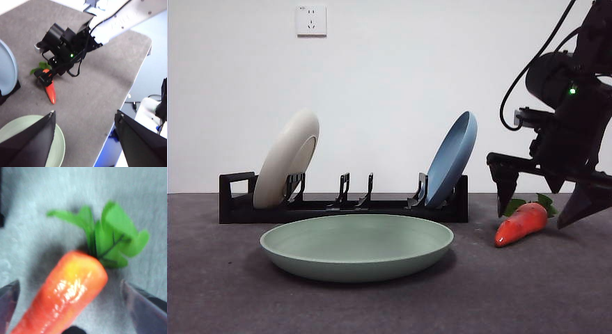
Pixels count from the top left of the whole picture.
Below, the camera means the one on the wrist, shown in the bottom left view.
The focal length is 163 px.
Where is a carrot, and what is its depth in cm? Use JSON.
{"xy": [61, 298], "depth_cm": 11.6}
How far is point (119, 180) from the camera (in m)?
0.162
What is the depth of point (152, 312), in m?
0.099
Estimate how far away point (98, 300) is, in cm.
14.5
